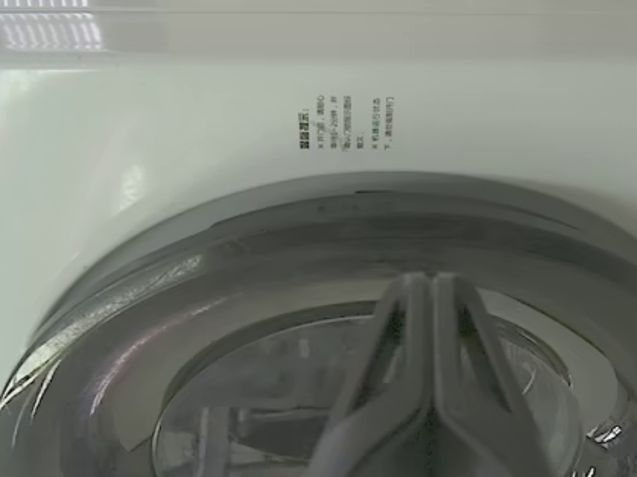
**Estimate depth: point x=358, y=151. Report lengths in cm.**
35.4 cm

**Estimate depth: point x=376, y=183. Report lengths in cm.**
35.4 cm

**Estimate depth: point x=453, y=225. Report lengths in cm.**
34.5 cm

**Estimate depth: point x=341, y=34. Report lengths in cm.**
34.0 cm

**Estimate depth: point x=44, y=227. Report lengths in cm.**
38.8 cm

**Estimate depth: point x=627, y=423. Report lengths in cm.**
45.0 cm

